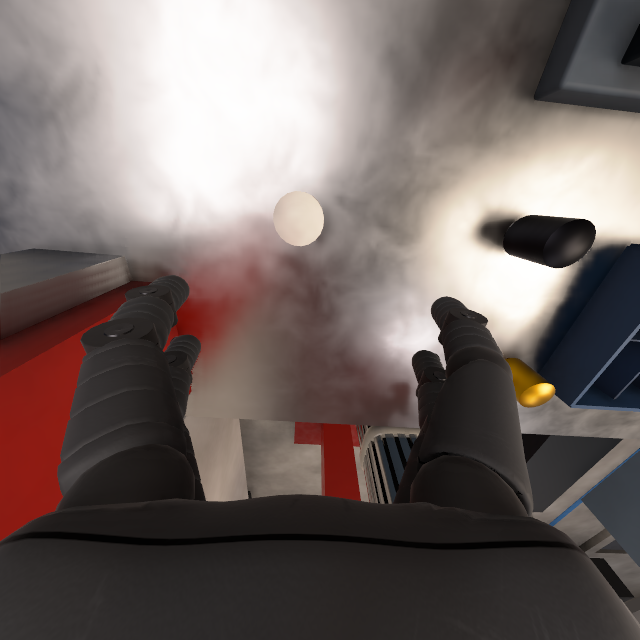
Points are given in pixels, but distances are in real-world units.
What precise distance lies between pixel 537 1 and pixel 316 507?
0.352 meters

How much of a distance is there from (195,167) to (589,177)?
1.298 ft

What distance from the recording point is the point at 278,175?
0.230 m

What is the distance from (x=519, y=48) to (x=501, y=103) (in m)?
0.034

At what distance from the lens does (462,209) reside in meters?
0.246

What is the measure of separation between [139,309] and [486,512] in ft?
0.353

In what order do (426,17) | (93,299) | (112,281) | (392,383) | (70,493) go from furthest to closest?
1. (392,383)
2. (112,281)
3. (93,299)
4. (426,17)
5. (70,493)

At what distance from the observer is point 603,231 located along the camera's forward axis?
257 mm

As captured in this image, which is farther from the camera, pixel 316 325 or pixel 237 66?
pixel 316 325

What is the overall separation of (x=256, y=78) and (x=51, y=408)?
0.304 meters

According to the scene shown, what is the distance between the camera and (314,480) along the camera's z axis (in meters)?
2.115

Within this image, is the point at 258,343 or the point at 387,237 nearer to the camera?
the point at 387,237

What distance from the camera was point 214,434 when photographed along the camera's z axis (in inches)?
38.69

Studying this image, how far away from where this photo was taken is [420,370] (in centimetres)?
13.3

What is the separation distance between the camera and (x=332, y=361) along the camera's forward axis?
34.1cm

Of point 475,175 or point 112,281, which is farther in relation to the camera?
point 112,281

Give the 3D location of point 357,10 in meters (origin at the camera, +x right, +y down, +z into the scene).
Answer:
(0.029, -0.241, 0.179)

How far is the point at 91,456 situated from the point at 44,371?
19.3 centimetres

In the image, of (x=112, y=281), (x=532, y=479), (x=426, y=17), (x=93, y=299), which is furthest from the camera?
(x=532, y=479)

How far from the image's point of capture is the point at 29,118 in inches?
8.20

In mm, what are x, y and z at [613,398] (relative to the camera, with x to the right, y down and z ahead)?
(412, 110, 322)

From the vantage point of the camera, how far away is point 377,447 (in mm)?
658

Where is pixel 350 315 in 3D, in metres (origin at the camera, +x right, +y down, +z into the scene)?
(0.040, -0.006, 0.305)
